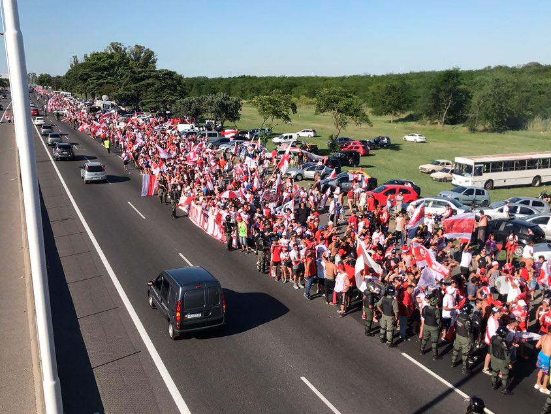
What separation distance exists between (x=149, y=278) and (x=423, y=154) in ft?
157

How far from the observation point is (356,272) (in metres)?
14.6

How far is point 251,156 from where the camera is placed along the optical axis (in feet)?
106

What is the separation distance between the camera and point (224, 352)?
12.2 meters

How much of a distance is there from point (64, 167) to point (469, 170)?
33171mm

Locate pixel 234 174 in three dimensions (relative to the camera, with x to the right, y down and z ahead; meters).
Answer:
(-2.82, -2.22, 31.34)

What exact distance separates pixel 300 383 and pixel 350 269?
5.29 m

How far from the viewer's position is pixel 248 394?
34.3ft

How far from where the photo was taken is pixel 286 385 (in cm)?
1085

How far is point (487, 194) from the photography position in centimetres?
2992

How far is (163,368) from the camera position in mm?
11313

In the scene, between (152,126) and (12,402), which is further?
(152,126)

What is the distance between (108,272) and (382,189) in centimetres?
1799

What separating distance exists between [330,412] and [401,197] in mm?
16724

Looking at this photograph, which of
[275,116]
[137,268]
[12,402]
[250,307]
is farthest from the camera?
[275,116]

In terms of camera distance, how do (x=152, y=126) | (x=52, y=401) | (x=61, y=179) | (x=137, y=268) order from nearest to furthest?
(x=52, y=401), (x=137, y=268), (x=61, y=179), (x=152, y=126)

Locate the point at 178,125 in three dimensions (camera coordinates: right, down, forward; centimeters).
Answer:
(-1275, -1073, 6045)

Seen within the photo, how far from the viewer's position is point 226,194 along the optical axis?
2369 cm

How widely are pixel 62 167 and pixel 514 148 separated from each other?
57.2 metres

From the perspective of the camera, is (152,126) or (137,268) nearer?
(137,268)

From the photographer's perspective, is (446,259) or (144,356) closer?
(144,356)

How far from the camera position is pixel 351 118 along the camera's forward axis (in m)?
58.7

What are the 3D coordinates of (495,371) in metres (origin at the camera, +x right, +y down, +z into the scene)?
(5.13, 3.83, 10.99)
